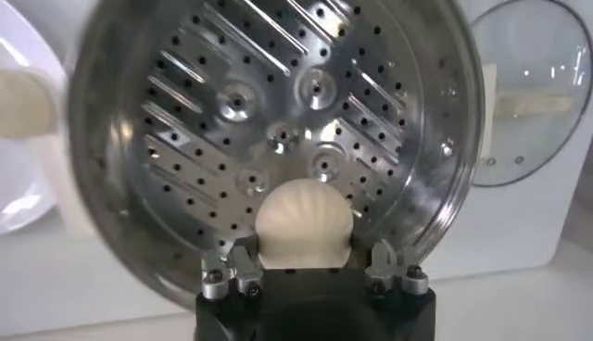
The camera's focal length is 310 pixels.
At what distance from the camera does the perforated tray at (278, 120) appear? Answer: Approx. 25.6 cm
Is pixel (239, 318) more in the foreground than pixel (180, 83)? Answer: Yes
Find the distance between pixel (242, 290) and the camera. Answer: Approx. 14.7 cm
